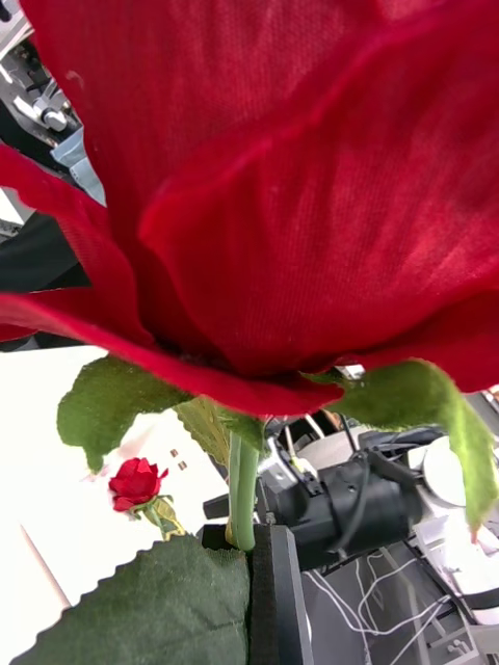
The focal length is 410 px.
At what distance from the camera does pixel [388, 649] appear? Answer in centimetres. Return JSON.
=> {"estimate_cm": 258.5}
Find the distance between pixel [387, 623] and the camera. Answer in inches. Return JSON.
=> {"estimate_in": 113.3}
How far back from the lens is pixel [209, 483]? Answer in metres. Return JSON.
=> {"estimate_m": 0.671}
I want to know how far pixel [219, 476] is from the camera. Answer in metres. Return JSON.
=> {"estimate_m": 0.670}
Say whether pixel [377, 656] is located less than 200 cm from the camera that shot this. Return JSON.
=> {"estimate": false}
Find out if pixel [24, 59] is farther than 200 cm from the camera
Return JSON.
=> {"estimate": true}
